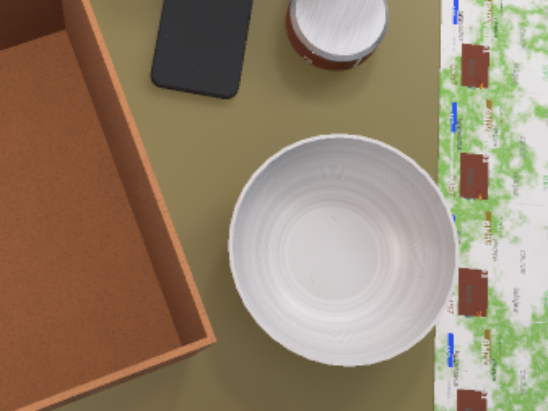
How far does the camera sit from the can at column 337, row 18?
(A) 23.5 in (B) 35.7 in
B

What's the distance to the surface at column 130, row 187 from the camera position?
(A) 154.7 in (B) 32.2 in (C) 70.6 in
B

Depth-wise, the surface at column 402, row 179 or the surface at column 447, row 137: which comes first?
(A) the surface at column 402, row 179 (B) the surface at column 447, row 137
A

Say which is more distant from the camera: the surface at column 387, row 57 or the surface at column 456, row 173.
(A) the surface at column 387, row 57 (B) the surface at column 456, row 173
B

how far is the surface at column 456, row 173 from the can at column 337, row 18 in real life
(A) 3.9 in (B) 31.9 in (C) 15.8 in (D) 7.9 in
B

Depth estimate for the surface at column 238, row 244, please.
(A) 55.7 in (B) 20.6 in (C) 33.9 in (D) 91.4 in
C

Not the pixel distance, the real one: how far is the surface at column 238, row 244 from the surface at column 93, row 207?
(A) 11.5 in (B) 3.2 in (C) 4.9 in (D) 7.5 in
C

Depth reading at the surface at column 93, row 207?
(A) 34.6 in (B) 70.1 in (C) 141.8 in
A

